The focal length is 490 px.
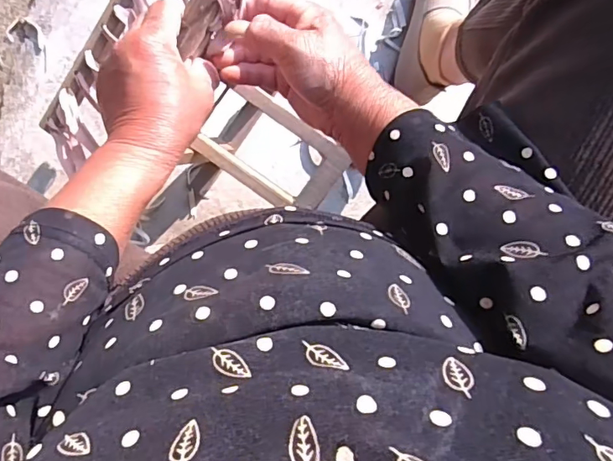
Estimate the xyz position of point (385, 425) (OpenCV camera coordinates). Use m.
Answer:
(0.023, 0.059, 0.159)

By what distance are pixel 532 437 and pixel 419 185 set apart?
166 mm

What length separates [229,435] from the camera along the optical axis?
0.158 metres

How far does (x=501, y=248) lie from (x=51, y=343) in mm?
242

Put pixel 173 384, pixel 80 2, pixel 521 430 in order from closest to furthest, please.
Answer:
pixel 521 430 < pixel 173 384 < pixel 80 2

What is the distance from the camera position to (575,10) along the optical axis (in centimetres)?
30.8

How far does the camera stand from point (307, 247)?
0.854 ft

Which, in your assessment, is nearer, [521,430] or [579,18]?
[521,430]

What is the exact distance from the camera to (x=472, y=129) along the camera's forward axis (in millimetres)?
337

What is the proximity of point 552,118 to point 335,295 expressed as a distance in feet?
0.621

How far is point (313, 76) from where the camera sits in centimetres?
32.3

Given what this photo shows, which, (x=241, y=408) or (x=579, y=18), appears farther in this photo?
(x=579, y=18)

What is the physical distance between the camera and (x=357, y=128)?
325mm

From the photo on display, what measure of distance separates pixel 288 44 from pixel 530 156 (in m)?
0.167

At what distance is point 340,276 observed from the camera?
0.241m

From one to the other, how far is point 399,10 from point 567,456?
26.06 inches

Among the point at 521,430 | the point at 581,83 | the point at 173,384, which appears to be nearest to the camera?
the point at 521,430

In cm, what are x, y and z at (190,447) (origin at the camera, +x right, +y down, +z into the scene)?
(-3.6, 6.6, 15.3)

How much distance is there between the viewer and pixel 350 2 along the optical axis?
2.220 feet

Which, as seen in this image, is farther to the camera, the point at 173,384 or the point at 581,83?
the point at 581,83

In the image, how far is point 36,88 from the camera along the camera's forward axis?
61.3 centimetres

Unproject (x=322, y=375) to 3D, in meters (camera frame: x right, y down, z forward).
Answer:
(0.005, 0.052, 0.183)

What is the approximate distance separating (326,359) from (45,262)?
0.167 m
